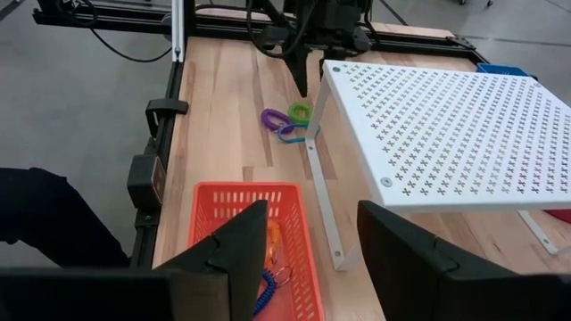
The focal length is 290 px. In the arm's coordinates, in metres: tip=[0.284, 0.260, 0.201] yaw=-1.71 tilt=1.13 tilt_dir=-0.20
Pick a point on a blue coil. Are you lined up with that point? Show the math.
Blue coil: pixel (268, 277)
Going straight down, the gripper lands: below the image
Gap right in the image ≈ -0.002 m
Gap up in the image ≈ 0.057 m
Image right, in the arm's axes = (cos(yaw), sin(yaw)) = (cos(-1.71), sin(-1.71)) = (-0.139, -0.990)
Image up, in the arm's axes = (-sin(yaw), cos(yaw)) = (0.990, -0.139)
Move = gap right × image right + gap up × image up = -0.002 × (-0.139, -0.990) + 0.057 × (0.990, -0.139) = (0.057, -0.006) m
Goal = tip + move = (0.284, 0.260) + (0.057, -0.006) = (0.341, 0.254) m
Length of the move = √(0.057² + (-0.006)²) = 0.057 m
Lined up (within 0.02 m)? 0.057 ≥ 0.02, so no
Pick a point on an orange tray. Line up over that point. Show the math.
Orange tray: pixel (223, 199)
Going straight down, the gripper lands: below the image
Gap right in the image ≈ -0.057 m
Gap up in the image ≈ 0.130 m
Image right, in the arm's axes = (cos(yaw), sin(yaw)) = (cos(-1.71), sin(-1.71)) = (-0.139, -0.990)
Image up, in the arm's axes = (-sin(yaw), cos(yaw)) = (0.990, -0.139)
Move = gap right × image right + gap up × image up = -0.057 × (-0.139, -0.990) + 0.130 × (0.990, -0.139) = (0.137, 0.038) m
Goal = tip + move = (0.284, 0.260) + (0.137, 0.038) = (0.421, 0.298) m
Length of the move = √(0.137² + 0.038²) = 0.142 m
Lined up before the move (within 0.02 m)? 0.142 ≥ 0.02, so no
